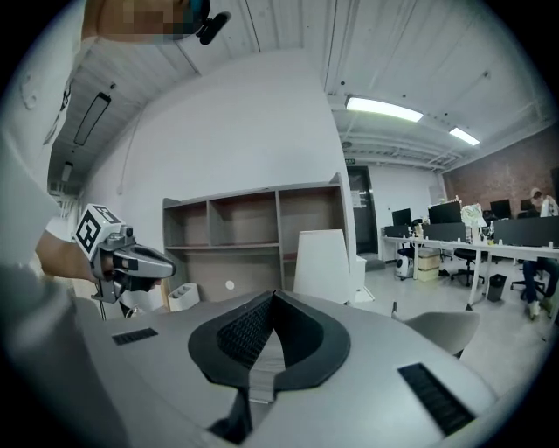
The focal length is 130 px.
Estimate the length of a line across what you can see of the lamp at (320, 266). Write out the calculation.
Actual size ≈ 12.6 cm
Endpoints: (296, 266), (348, 266)
Size in pixels = 348 - 296 = 52 px
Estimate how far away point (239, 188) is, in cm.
65.6
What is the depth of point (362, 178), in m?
3.097
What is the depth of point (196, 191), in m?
0.686
